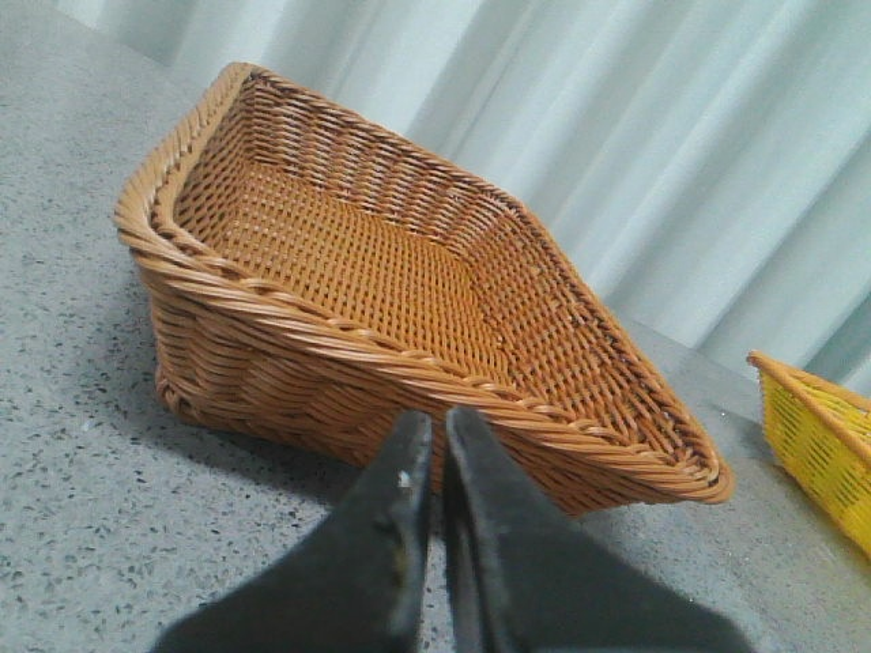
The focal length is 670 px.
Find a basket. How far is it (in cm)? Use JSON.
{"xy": [340, 279], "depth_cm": 36.0}
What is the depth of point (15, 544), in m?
0.160
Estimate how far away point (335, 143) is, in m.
0.472
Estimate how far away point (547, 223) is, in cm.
72.8
